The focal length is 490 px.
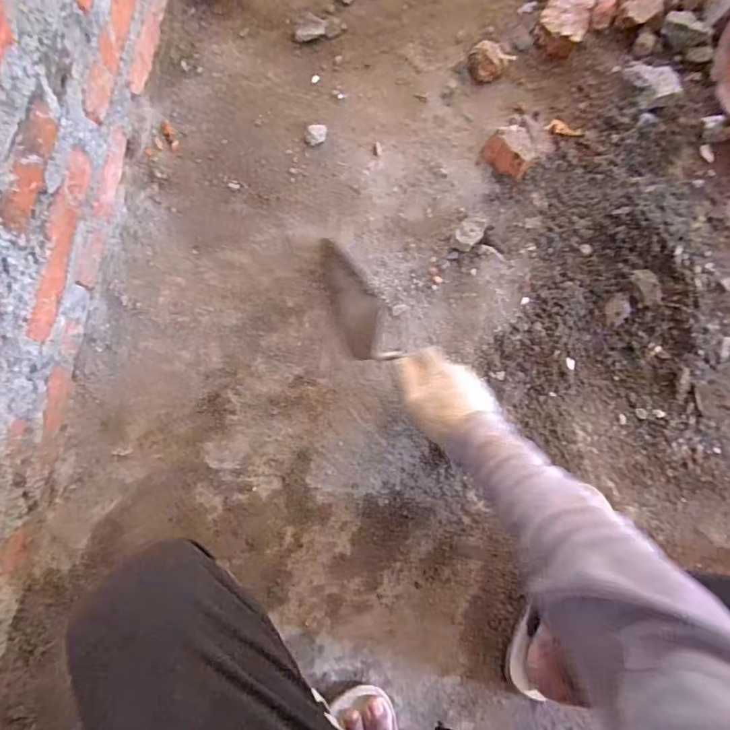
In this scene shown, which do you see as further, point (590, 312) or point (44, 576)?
point (590, 312)

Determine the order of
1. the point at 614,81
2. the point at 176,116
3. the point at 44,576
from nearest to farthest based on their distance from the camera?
the point at 44,576 < the point at 176,116 < the point at 614,81

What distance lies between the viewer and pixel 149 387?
23.18 inches

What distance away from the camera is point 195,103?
638 mm

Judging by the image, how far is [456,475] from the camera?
62.1 centimetres

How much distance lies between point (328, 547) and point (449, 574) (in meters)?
0.152

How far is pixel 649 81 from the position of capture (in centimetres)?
69.0

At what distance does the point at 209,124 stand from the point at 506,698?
79.9 centimetres

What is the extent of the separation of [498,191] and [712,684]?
584 millimetres

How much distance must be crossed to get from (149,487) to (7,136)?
37.5cm

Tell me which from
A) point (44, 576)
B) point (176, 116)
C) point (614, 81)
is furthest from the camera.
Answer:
point (614, 81)

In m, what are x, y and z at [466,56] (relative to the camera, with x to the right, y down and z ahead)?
(0.142, -0.431, 0.691)

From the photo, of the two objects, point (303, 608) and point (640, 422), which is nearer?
point (303, 608)

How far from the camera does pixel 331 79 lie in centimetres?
66.7

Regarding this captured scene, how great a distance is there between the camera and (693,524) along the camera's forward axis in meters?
0.649

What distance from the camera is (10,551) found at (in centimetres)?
48.3

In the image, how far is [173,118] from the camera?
0.629 meters

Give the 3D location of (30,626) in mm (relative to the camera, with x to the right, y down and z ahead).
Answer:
(-358, 280, 528)

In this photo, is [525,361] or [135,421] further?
[525,361]

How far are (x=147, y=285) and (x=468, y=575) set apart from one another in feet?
1.737

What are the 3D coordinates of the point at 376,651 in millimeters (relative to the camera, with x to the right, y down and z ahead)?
(14, 337, 581)

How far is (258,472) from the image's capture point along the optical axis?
0.591 metres

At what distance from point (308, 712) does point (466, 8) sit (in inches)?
33.80
